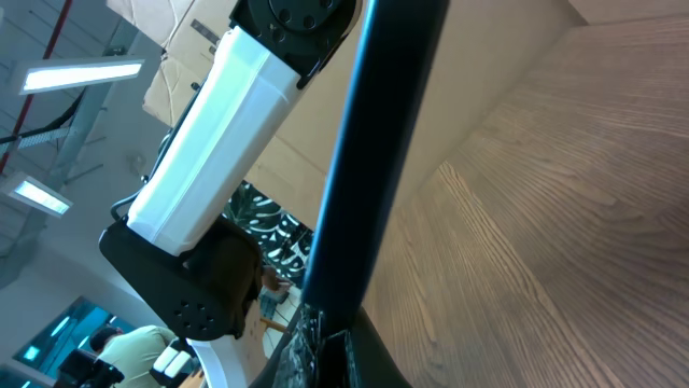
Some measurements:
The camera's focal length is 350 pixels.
How much larger is the depth of the spot at pixel 83,305 than that of the spot at pixel 656,320? Round it. Answer: 421 centimeters.
Need depth of the spot at pixel 144,152 from the camera. Round it. Answer: 394 centimeters.
How much distance separates the camera from the spot at pixel 503,206? Round it. Answer: 55 centimeters.
Figure out whether the spot at pixel 543,101 or the spot at pixel 96,78 is nearer the camera. Answer: The spot at pixel 543,101.
Roughly how far is the spot at pixel 656,320 from the spot at pixel 95,29 in the actual scene? Round it. Answer: 409 centimeters.
Guess how far the spot at pixel 95,29 is from the lens. Round it. Answer: 312 centimeters.
